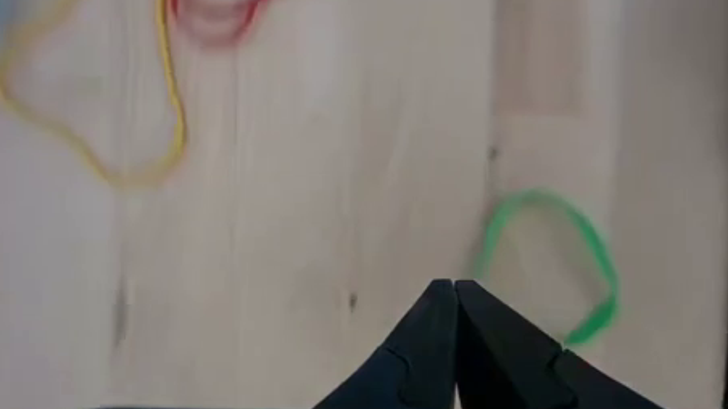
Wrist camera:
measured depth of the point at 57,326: 8in
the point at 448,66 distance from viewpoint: 7in
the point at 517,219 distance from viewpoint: 7in
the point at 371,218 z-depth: 8in
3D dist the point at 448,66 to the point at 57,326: 7in
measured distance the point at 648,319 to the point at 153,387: 7in
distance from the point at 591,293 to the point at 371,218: 3in
